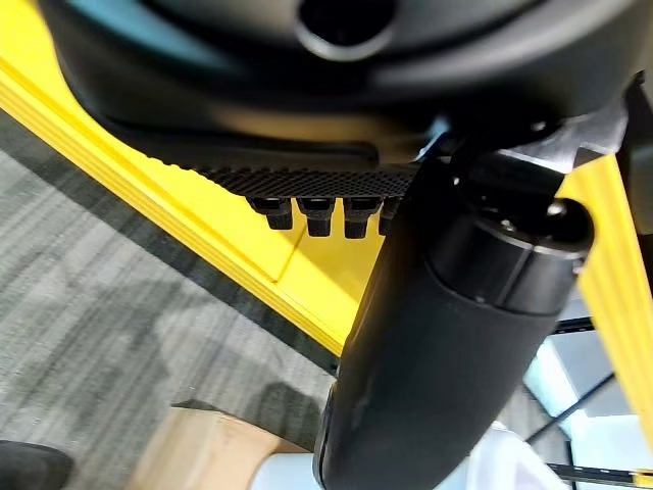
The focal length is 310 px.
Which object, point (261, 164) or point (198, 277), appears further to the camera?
point (198, 277)

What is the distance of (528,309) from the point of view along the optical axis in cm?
6.0

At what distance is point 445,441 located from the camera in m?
0.079

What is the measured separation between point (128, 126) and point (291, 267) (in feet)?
1.453

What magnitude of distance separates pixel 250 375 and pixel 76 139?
46.7 centimetres

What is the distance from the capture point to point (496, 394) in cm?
7.1

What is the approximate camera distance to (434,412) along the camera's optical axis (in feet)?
0.247

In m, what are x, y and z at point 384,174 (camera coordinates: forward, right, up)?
(0.076, 0.010, 0.021)

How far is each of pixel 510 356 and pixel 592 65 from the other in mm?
53

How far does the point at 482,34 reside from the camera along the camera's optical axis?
43 mm

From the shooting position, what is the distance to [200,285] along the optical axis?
58.7 cm

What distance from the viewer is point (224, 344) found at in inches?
23.28

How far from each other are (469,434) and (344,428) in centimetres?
3.3

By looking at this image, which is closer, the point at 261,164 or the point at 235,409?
the point at 261,164

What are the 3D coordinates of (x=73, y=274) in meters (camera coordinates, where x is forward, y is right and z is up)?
(0.459, -0.398, -0.023)

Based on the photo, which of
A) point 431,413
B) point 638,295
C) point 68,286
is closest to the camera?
point 431,413

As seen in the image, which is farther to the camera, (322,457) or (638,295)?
(638,295)

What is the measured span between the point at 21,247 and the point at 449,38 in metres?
0.596

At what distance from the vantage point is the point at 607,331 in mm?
363

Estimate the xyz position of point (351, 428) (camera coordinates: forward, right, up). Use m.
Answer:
(0.085, 0.002, -0.047)

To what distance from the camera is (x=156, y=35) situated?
44 mm

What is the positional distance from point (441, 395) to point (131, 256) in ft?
1.912

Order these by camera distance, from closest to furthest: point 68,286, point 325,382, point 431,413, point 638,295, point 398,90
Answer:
point 398,90 < point 431,413 < point 638,295 < point 68,286 < point 325,382
